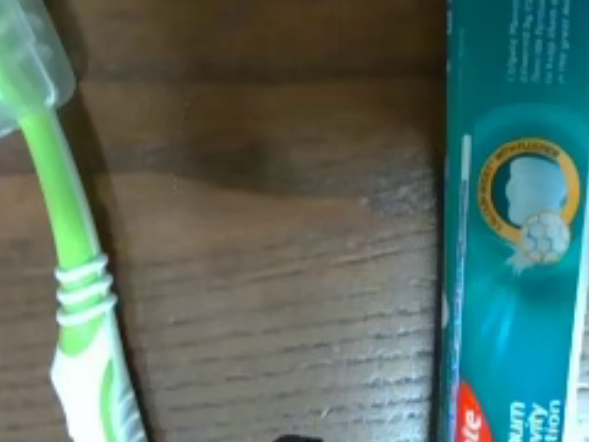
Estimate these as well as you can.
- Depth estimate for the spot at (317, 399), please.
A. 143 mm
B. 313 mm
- A
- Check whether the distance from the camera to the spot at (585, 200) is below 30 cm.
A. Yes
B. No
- A
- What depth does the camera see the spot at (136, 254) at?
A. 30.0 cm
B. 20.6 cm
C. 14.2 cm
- C
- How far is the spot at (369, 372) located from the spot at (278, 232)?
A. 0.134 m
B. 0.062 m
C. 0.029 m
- C
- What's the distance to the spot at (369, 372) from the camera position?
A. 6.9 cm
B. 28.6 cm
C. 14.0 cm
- C
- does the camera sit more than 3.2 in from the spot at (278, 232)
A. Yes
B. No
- A
